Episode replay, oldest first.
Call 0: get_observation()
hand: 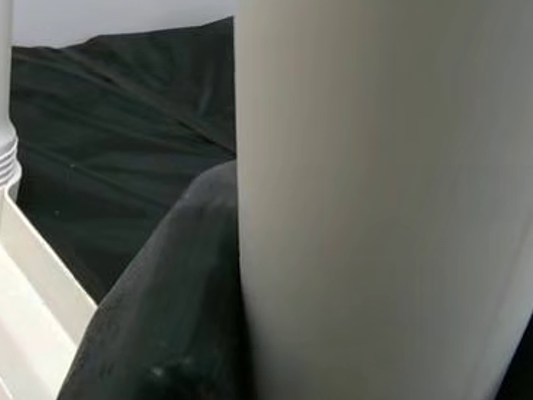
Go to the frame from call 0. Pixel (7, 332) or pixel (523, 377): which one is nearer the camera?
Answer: Pixel (523, 377)
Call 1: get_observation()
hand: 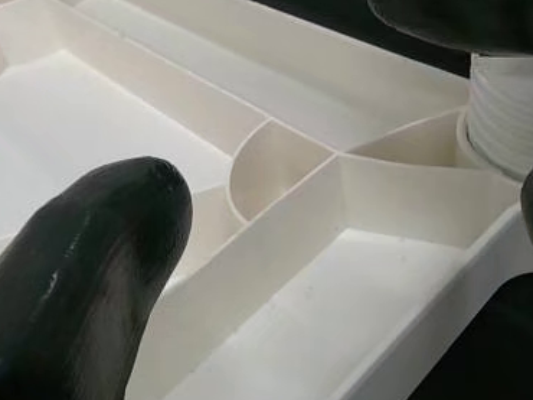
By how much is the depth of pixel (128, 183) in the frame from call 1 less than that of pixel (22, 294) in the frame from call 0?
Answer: 0.242 metres
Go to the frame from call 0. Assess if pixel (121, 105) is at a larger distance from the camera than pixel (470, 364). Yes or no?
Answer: Yes
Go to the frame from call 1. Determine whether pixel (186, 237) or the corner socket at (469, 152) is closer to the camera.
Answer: Pixel (186, 237)
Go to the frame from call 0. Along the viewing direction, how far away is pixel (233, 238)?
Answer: 0.069 metres
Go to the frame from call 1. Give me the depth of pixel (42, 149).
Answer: 0.269 metres
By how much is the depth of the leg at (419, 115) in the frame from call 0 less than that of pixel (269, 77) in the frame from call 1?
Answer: 0.220 metres
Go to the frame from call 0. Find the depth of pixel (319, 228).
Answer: 0.054 metres
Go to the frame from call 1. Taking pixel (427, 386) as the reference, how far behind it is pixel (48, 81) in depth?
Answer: 0.148 metres
